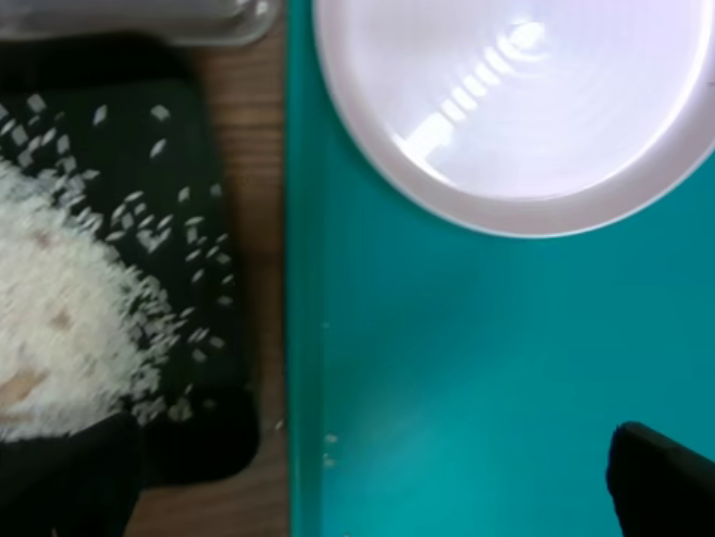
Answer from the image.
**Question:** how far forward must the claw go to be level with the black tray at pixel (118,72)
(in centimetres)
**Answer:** About 14.7 centimetres, forward only.

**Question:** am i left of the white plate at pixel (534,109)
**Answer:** yes

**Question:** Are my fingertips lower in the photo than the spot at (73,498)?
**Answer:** No.

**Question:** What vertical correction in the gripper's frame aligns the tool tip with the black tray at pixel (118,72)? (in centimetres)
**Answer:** In the gripper's frame, the vertical correction needed to align with the black tray at pixel (118,72) is 5.7 centimetres up.

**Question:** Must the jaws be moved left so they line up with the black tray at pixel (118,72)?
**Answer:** yes

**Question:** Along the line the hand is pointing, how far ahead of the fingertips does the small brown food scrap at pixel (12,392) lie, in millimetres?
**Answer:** Close to 116 millimetres.

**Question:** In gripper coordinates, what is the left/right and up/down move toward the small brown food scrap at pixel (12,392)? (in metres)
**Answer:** It's 0.181 metres left and 0.088 metres down in the gripper's frame.

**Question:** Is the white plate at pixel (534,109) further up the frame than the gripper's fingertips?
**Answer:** Yes.

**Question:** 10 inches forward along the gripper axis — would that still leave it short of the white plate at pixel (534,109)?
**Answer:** no

